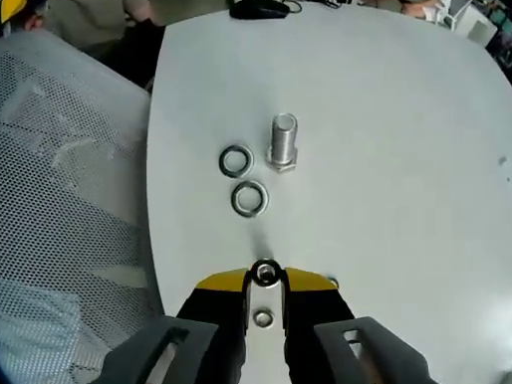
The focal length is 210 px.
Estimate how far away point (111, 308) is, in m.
0.15
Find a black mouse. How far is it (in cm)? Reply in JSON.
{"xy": [261, 6], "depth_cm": 28.7}
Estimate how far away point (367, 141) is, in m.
0.22
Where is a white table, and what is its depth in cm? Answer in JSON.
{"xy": [401, 136], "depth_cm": 21.8}
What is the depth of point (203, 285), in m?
0.09
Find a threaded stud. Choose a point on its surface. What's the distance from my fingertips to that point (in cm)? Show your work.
Where the fingertips would meet: pixel (275, 261), depth: about 12.8 cm
Threaded stud: pixel (283, 141), depth: about 16.5 cm
Forward = object depth - fingertip depth = 16.5 - 12.8 = 3.7 cm
Right of the fingertips: about 0.9 cm
Down from the fingertips: about -8.3 cm
Total distance = sqrt(forward^2 + right^2 + down^2) = sqrt(3.7^2 + 0.9^2 + (-8.3)^2) = 9.1 cm
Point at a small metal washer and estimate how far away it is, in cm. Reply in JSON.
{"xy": [267, 273], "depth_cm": 11.7}
